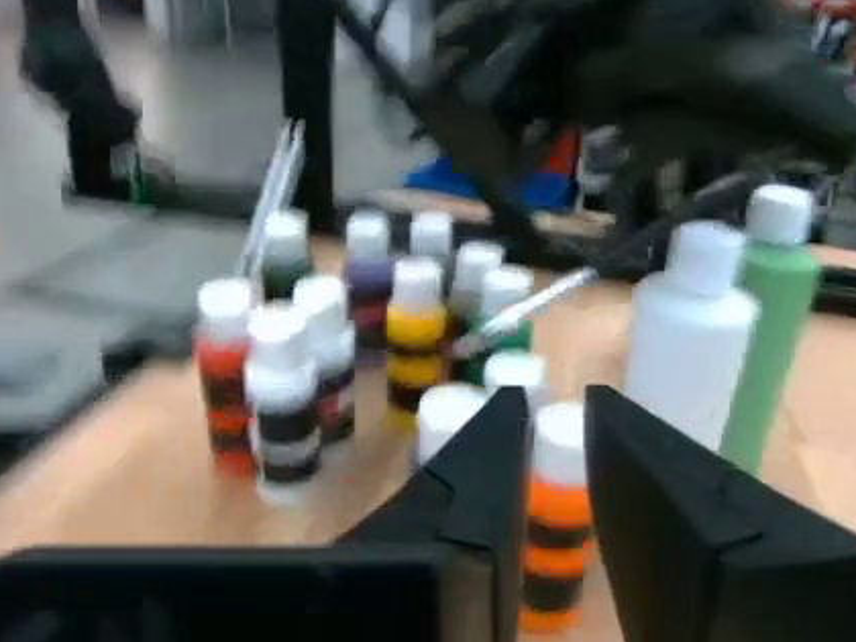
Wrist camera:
Estimate how much forward motion is left before the fingertips draw level with the white bottle at column 696, row 314.
[1] 0.289 metres [2] 0.581 metres [3] 0.143 metres
-> 3
How far left/right must the TCP travel to sit in line with the taller green bottle at column 781, row 265?
[1] 0.127 metres left [2] 0.127 metres right
-> 2
How far forward, along the gripper's axis, is the taller green bottle at column 781, row 265 from the tips of the jaws?
[1] 0.416 metres [2] 0.200 metres [3] 0.096 metres
-> 2
Estimate how far the white bottle at column 696, row 314 sits to the left or right of the gripper tips.
[1] 0.070 metres left [2] 0.070 metres right
-> 2
